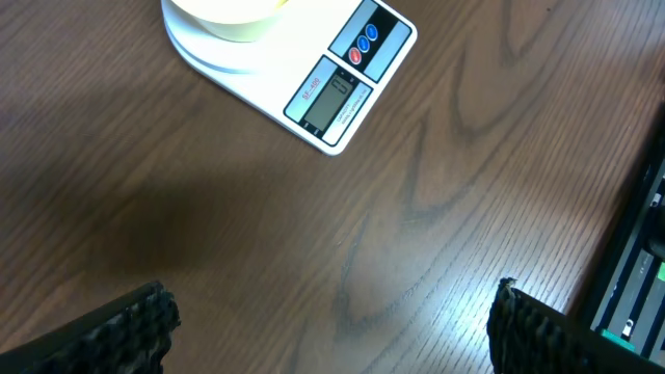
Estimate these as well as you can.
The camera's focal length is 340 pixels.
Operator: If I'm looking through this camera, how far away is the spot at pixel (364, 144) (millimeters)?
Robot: 314 mm.
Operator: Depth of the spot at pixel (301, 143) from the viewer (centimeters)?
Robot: 31.2 cm.
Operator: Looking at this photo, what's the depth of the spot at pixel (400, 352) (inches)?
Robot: 11.2 in.
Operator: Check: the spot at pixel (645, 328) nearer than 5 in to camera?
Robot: Nope.
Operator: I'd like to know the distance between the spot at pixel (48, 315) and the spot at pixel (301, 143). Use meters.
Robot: 0.257 m.
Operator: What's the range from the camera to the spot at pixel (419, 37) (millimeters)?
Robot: 335 mm.
